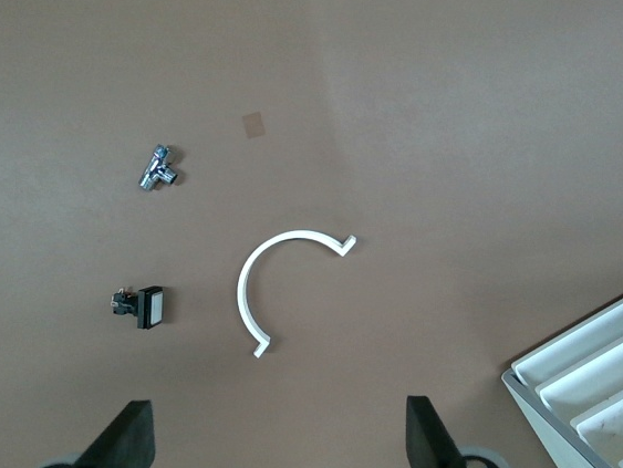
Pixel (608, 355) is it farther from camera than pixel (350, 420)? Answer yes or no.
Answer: no
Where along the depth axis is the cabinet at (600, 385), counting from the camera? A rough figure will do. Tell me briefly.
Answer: 48 centimetres, roughly.
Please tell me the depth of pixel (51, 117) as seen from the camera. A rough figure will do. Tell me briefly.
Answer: 55 centimetres, roughly.
